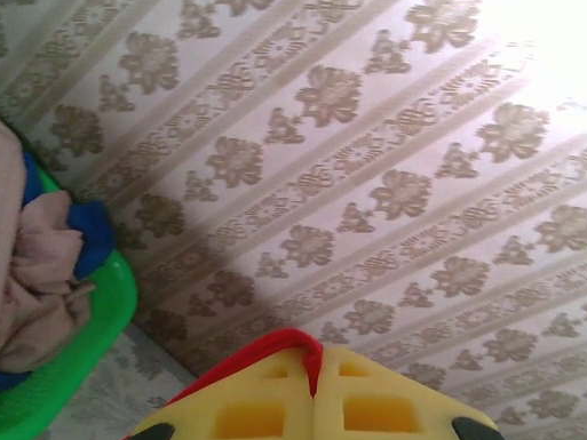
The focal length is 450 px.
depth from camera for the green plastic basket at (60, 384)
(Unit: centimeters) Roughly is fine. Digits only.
45
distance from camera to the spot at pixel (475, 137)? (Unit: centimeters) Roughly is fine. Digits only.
46
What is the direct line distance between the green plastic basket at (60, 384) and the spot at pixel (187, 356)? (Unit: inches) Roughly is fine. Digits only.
11
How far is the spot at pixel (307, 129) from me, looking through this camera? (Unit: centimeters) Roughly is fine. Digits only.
49
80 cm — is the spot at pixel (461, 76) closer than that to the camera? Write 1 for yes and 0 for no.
1
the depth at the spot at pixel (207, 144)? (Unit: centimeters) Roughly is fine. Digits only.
52
